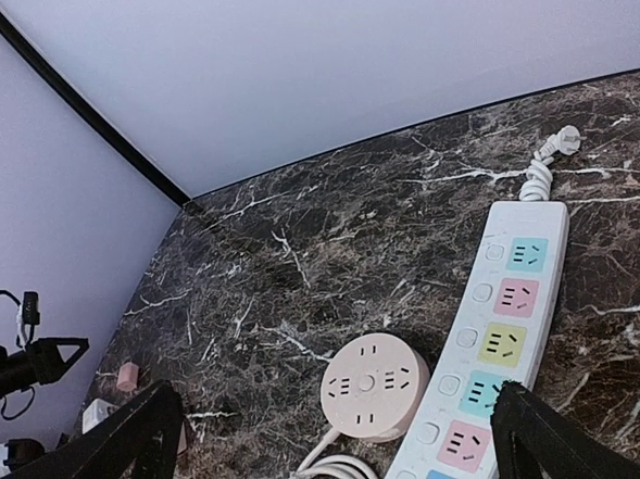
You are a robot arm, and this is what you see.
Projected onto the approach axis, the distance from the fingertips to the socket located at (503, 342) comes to 132 mm.
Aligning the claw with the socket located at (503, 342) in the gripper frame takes 128 mm right and 112 mm down.
